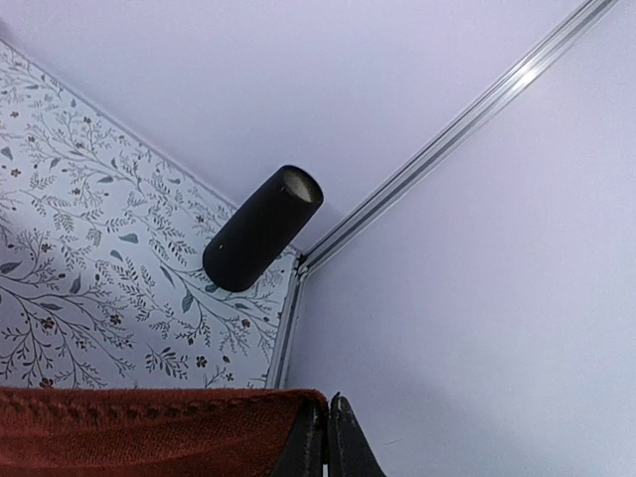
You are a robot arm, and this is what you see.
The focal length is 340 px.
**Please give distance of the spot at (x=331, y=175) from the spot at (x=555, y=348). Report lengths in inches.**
It comes to 18.8 inches.

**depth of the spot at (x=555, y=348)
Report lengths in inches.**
8.2 inches or so.

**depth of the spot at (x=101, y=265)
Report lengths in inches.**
15.5 inches or so.

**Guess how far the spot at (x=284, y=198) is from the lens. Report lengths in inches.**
16.2 inches from the camera.

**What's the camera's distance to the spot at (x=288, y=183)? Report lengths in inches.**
Approximately 16.2 inches.

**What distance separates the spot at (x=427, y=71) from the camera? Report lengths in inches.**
Maybe 18.7 inches.

